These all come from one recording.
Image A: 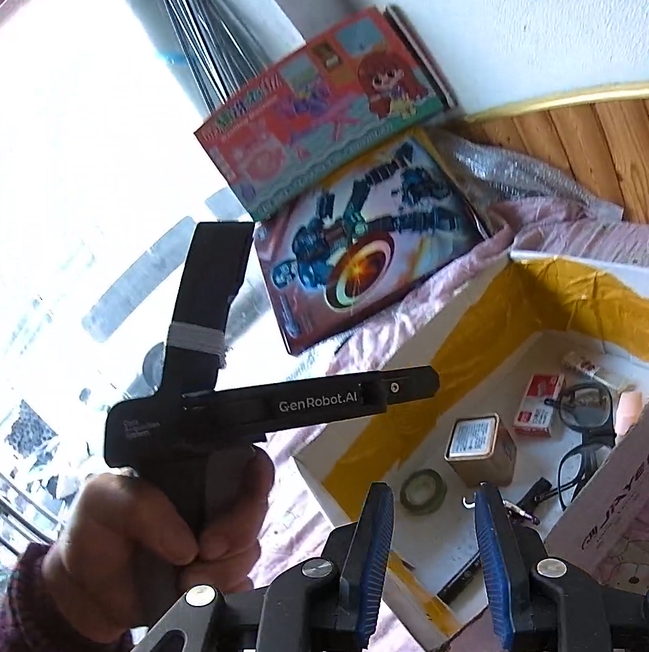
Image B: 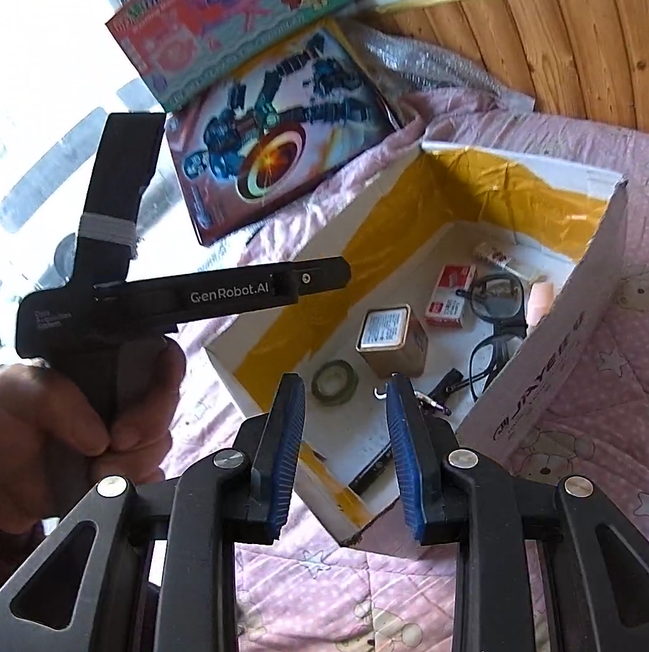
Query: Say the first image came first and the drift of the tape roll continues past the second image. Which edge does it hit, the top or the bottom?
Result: the top
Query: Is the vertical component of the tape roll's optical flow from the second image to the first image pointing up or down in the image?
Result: down
